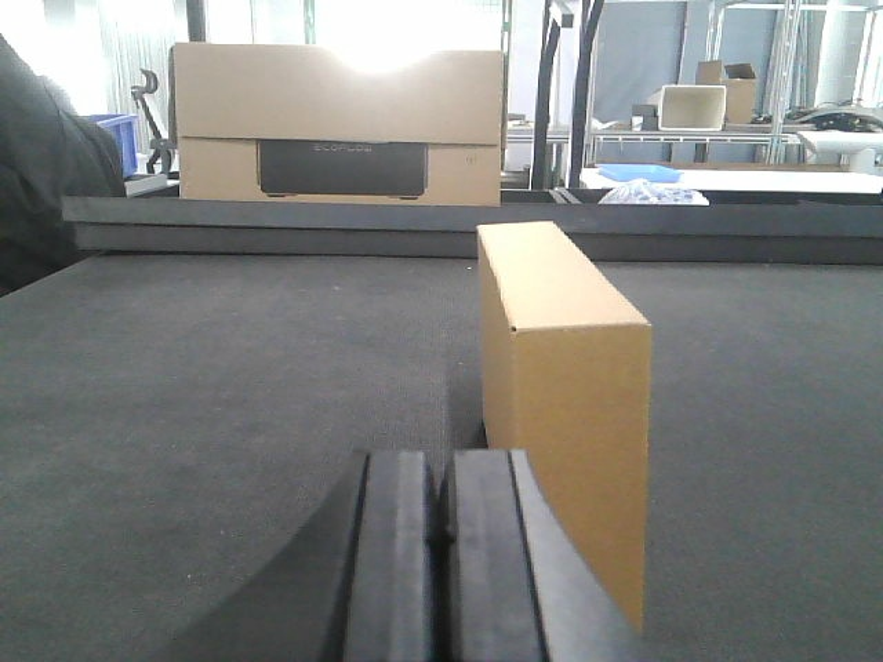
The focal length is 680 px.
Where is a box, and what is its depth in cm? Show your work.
Pixel: (280, 123)
Opposite edges: (176, 120), (499, 128)
Span in pixels = sqrt((499 - 176)^2 + (128 - 120)^2) = 323 px
True span: about 44.9 cm
Distance from the camera = focal length * true span / span in pixels = 680 * 44.9 / 323 = 94.5 cm
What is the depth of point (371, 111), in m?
0.937
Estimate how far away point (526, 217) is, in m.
0.953
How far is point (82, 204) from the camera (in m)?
0.939
